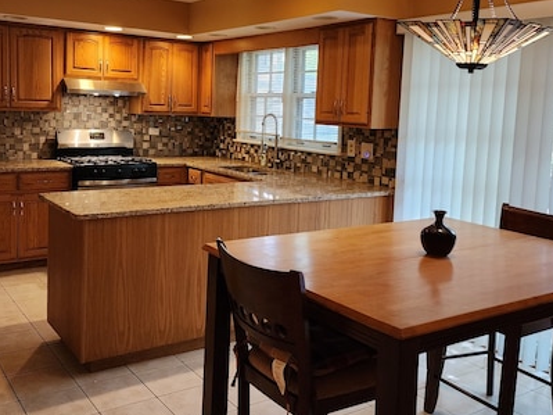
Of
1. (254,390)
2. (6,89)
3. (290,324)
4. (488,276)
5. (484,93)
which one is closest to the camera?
(290,324)

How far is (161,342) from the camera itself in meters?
3.36

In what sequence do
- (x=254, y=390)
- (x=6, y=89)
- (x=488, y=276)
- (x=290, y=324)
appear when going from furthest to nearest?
(x=6, y=89), (x=254, y=390), (x=488, y=276), (x=290, y=324)

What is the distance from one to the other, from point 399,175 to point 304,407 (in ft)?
8.43

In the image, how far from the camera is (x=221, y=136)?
6.04 meters

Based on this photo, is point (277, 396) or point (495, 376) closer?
point (277, 396)

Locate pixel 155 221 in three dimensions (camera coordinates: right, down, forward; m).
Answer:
(-0.66, 0.07, 3.21)

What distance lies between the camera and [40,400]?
2820mm

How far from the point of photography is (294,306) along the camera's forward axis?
1.76 m

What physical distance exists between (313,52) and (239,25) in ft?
2.43

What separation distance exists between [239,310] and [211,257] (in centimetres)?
34

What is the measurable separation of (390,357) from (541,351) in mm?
2232

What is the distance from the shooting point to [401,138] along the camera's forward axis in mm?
4086

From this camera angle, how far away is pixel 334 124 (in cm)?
425

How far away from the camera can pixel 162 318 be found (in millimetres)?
3340

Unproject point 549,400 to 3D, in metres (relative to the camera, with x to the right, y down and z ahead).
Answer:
(1.38, 0.97, 3.17)

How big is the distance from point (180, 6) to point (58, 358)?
10.3ft

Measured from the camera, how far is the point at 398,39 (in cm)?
399

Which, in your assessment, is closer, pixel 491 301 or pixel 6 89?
pixel 491 301

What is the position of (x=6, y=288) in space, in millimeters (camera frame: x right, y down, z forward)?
(-2022, 600, 4330)

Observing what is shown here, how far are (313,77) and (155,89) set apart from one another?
155 cm

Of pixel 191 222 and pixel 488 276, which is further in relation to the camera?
pixel 191 222

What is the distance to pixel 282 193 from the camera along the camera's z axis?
3.86 metres
